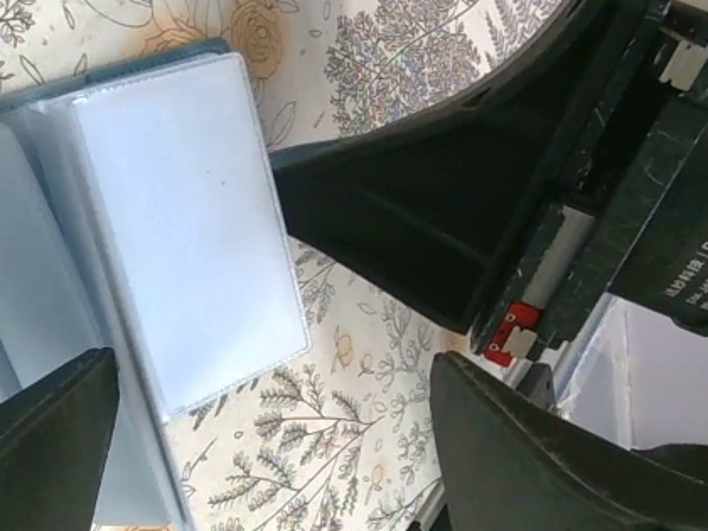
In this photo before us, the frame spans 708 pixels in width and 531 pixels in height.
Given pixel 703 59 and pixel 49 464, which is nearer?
pixel 49 464

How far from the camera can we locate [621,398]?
682 millimetres

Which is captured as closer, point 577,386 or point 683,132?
point 683,132

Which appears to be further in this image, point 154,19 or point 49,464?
point 154,19

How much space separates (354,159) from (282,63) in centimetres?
6.5

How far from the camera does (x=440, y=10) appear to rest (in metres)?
0.357

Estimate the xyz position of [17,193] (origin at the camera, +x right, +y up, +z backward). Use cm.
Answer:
(-6.6, 1.4, -13.7)

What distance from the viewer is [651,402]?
69.9 cm

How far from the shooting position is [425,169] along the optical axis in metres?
0.207

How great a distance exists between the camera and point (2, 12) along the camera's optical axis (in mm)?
167

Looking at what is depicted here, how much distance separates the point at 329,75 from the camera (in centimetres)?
28.2

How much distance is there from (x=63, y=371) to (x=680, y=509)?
3.79 inches

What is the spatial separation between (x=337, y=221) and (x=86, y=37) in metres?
0.088

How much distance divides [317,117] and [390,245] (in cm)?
8.1

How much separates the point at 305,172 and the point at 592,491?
0.155 m

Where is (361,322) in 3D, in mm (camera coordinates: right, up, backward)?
(2, -24, -310)

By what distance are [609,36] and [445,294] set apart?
0.265 ft

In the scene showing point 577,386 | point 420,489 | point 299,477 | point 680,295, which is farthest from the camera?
point 577,386

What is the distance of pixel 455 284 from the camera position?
21.4 cm

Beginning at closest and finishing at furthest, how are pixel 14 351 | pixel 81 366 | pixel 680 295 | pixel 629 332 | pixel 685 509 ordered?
pixel 685 509 < pixel 81 366 < pixel 14 351 < pixel 680 295 < pixel 629 332

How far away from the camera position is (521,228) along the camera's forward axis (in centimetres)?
19.6

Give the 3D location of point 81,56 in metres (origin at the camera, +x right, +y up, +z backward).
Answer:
(-0.073, 0.056, -0.187)

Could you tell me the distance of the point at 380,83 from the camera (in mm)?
313
